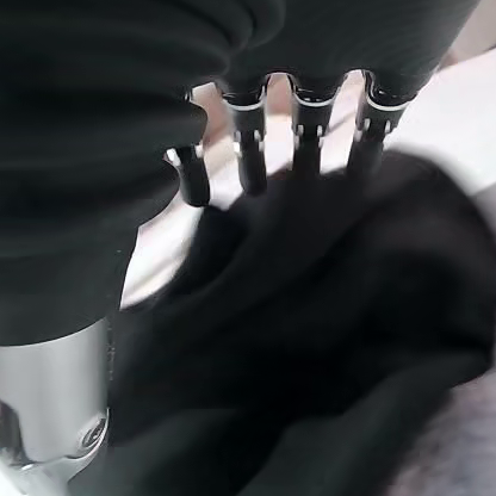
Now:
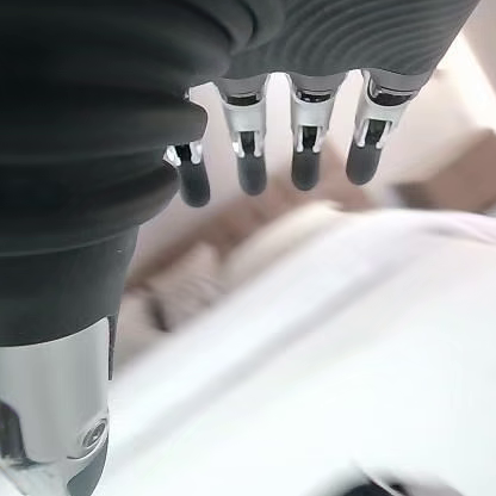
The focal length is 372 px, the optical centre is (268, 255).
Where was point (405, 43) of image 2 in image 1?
on the gripper
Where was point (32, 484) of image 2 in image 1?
on the gripper
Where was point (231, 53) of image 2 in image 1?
on the gripper
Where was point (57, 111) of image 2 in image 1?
on the gripper
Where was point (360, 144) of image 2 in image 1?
on the gripper
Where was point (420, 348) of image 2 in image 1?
[426, 113]
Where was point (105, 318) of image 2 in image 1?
on the gripper
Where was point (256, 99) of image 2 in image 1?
on the gripper
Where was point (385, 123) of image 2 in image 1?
on the gripper
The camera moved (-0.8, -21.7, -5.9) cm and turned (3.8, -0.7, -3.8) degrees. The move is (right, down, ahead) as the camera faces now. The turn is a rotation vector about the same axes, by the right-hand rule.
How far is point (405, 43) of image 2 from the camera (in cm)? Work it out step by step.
Match in image 1: it moves with the camera, so can't triangulate
Estimated depth ≈ 8.9 cm
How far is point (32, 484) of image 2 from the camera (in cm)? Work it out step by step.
Match in image 1: it moves with the camera, so can't triangulate
Estimated depth ≈ 8.4 cm
